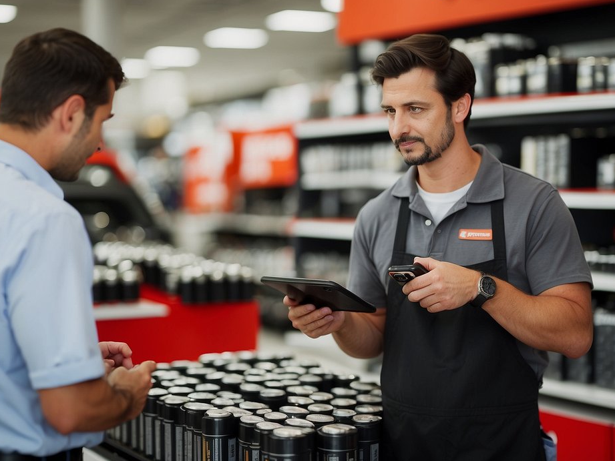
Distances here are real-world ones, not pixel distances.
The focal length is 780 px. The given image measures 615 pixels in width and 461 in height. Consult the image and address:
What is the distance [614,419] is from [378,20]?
9.46 ft

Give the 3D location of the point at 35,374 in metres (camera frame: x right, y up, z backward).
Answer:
(-0.49, -0.26, -1.39)

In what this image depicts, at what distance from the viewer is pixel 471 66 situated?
2220 mm

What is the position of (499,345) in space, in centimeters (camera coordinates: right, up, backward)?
(49, -30, -204)

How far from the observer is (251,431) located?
1972 millimetres

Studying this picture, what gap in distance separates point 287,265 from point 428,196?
623 centimetres

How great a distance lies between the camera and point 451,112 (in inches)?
85.5

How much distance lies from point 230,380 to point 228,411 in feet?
1.34

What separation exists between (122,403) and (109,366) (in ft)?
1.12

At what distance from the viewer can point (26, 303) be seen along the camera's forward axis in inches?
54.4

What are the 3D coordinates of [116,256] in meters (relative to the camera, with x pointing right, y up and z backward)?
(-1.27, -0.17, -5.15)

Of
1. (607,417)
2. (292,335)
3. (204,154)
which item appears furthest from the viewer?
(204,154)

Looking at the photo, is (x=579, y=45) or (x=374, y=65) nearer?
(x=374, y=65)

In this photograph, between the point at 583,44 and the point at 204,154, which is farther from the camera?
the point at 204,154

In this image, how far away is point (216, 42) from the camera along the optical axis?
39.9ft

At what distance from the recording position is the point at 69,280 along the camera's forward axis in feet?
4.59

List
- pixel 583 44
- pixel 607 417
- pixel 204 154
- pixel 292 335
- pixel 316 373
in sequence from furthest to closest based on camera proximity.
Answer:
pixel 204 154 > pixel 292 335 > pixel 583 44 > pixel 607 417 > pixel 316 373

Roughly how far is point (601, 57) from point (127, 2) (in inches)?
261

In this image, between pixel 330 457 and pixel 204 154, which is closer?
pixel 330 457

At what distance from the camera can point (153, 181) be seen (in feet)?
54.6

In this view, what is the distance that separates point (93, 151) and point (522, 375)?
3.98 ft

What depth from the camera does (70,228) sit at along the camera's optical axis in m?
1.43

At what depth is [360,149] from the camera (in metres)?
6.03
